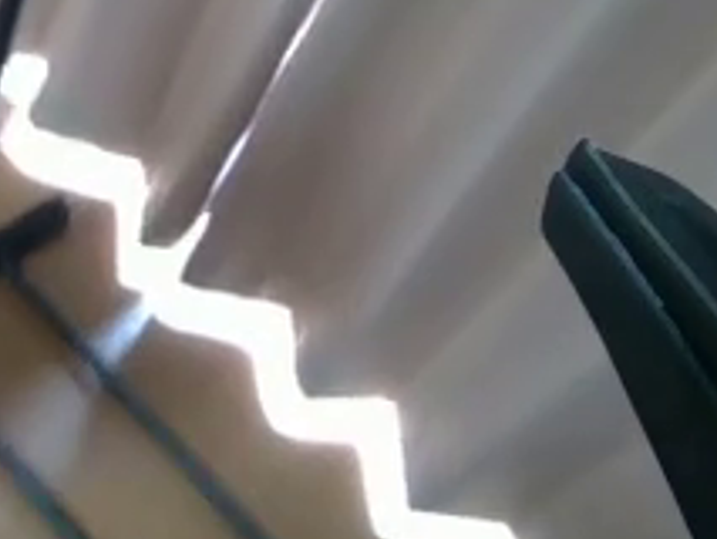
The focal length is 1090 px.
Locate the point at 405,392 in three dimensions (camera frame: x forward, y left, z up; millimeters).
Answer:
(1225, -46, -132)

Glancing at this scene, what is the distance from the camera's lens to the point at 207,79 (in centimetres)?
112.4

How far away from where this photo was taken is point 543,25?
34.58 inches

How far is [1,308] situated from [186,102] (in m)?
0.33

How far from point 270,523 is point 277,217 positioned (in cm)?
33.9

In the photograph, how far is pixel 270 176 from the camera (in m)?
1.15

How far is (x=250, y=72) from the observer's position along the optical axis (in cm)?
107.9

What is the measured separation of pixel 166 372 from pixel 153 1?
42.9cm

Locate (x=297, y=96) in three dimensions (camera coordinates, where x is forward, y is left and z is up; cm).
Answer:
(106.5, 5.8, 16.6)

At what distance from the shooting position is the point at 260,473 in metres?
1.25

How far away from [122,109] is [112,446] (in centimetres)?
40.1

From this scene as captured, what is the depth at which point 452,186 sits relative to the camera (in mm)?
1008

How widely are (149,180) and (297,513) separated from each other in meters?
0.42

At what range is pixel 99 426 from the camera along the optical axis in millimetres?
1208

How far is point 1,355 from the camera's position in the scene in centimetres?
120.6

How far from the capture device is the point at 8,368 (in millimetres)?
1202

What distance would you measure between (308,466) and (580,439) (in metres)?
0.33

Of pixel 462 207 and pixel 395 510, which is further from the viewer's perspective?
pixel 395 510

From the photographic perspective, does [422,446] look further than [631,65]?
Yes

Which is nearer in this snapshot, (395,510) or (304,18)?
(304,18)

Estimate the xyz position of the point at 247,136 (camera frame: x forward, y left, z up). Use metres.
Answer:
(1.133, 0.114, 0.137)
